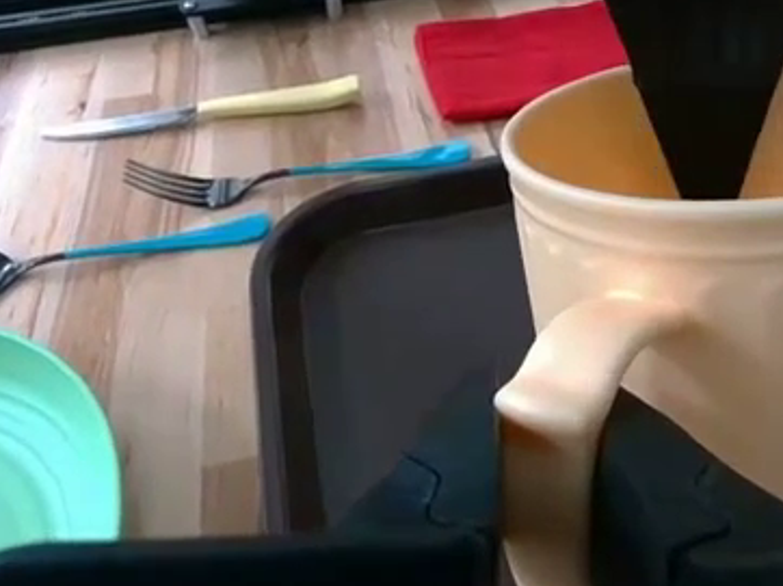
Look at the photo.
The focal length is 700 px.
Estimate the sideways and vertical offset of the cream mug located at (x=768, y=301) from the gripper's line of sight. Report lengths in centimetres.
You point straight at the cream mug located at (x=768, y=301) after moving 2.9 centimeters to the right and 2.0 centimeters up.
